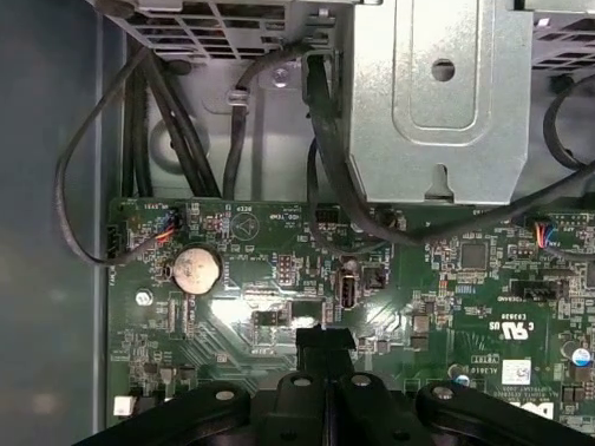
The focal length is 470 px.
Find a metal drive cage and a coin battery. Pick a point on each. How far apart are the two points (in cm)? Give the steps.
Metal drive cage: pixel (439, 57), depth ≈ 12.5 cm
Coin battery: pixel (194, 267), depth ≈ 20.2 cm
Gap across the image ≈ 11.0 cm
Depth gap = 20.2 − 12.5 = 7.7 cm
Distance = √(gap across the image² + depth gap²) = √(11.0² + 7.7²) = 13.4 cm
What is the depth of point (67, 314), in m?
0.177
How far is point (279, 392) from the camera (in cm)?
11.0
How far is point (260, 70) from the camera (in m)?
0.207
